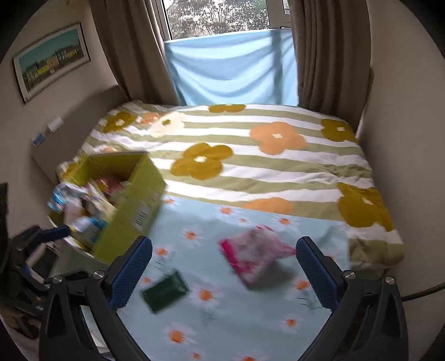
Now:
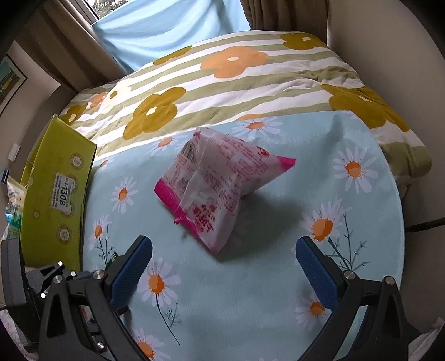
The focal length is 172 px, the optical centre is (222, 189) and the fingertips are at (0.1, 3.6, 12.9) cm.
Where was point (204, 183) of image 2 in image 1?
[255, 251]
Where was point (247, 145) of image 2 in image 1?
[281, 241]
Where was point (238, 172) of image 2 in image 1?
[274, 252]
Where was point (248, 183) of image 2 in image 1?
[276, 257]
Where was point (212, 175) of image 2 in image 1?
[260, 249]
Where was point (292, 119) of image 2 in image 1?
[305, 222]
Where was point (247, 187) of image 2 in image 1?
[274, 259]
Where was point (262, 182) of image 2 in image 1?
[281, 257]
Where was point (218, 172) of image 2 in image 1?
[264, 249]
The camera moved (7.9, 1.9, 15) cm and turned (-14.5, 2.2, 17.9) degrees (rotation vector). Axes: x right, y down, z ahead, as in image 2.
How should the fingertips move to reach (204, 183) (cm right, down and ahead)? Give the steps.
Same point in image 1: (255, 251)
Lens distortion: too large to triangulate
Depth ≈ 14.0 cm
Right of the camera = (x - centre x) * depth / focal length = (204 - 222) * 14.0 / 172 = -1.5 cm
Down from the camera = (y - centre y) * depth / focal length = (183 - 189) * 14.0 / 172 = -0.5 cm
From the fingertips = (right, down, depth) - fingertips = (-1.5, -0.5, 14.0) - (0.1, 3.6, 12.9) = (-1.6, -4.1, 1.1) cm
Between the fingers? no
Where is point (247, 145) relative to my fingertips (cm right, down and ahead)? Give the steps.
Same point in image 1: (281, 241)
Lens distortion: too large to triangulate
Depth ≈ 12.2 cm
Right of the camera ≈ 1.8 cm
Down from the camera ≈ -3.3 cm
From the fingertips = (right, down, depth) - fingertips = (1.8, -3.3, 12.2) - (0.1, 3.6, 12.9) = (1.7, -6.9, -0.7) cm
Between the fingers? no
